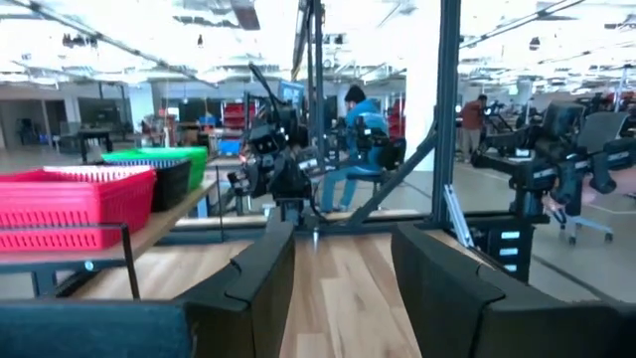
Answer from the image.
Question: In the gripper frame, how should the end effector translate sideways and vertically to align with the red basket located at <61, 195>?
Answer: 25.6 centimetres to the left, 5.9 centimetres down

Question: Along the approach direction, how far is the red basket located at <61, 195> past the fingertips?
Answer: About 18.1 centimetres

